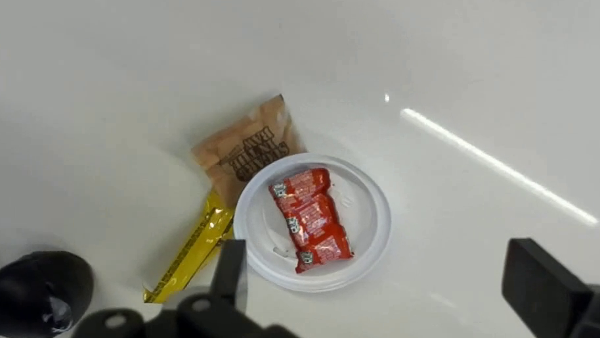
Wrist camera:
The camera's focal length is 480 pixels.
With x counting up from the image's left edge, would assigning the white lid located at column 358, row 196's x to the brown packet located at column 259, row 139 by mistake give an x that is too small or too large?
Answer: too large
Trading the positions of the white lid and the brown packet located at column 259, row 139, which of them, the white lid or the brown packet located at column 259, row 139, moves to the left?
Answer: the white lid
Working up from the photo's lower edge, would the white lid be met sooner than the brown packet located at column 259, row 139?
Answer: yes
